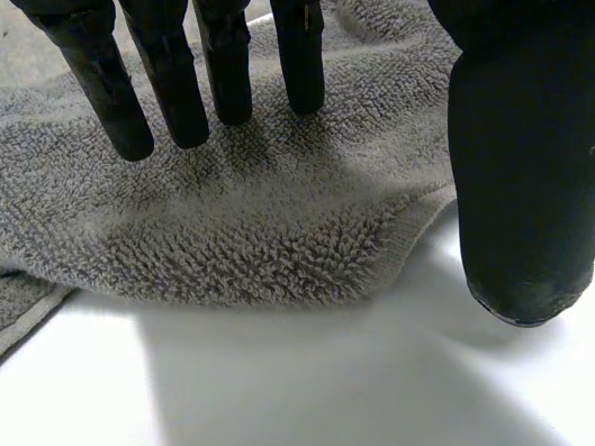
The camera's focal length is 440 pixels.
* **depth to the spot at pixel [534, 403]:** 0.10 m.
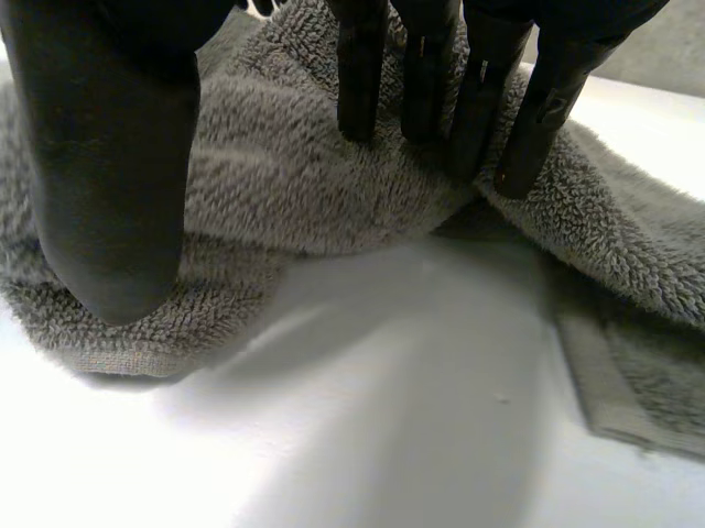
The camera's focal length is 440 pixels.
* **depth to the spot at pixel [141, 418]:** 0.12 m.
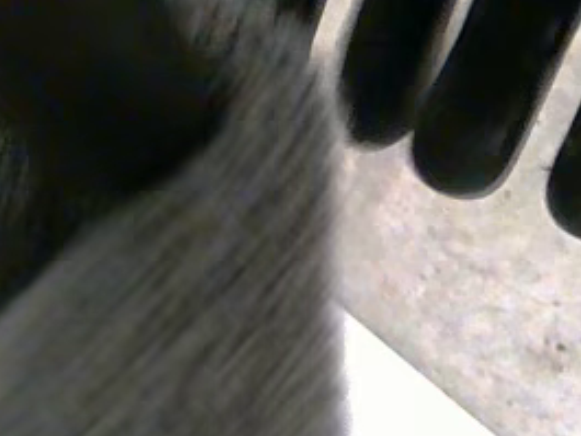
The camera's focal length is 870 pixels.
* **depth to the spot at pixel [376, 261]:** 0.62 m.
